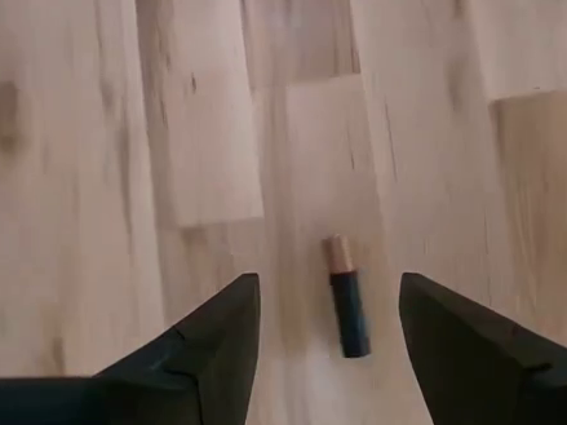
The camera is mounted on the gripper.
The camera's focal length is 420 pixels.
Q1. Checking: how far is pixel (543, 65) from pixel (224, 118)? (in centimetres) Tell me briefly.
A1. It comes to 12.3 centimetres.

Q2. how far away is pixel (242, 111) from the camera in this shot
(in centimetres) Tell me briefly.
A2. I'd say 16.9 centimetres.

Q3. Where along the depth axis is pixel (224, 118), counting from the camera? (in centimetres) Tell me briefly.
A3. Depth: 17.0 centimetres.

Q4. Please determine how far apart pixel (363, 153) and pixel (287, 403) are. (in centimetres) Tell me briefly.
A4. 10.0 centimetres or so.

Q5. How far is pixel (522, 253) from where the picture was taken? (in centimetres) Tell me briefly.
A5. I'd estimate 15.0 centimetres.

Q6. At what distance from the camera does pixel (363, 153) appear? (in centimetres) Tell me briefly.
A6. Approximately 16.1 centimetres.

Q7. Give me the range from the camera to pixel (287, 403). (in centimetres) Tell me briefly.
A7. Pixel (287, 403) sits about 15.7 centimetres away.

Q8. What's the depth of pixel (543, 65) in this frame? (in centimetres) Tell me briefly.
A8. Around 15.5 centimetres.

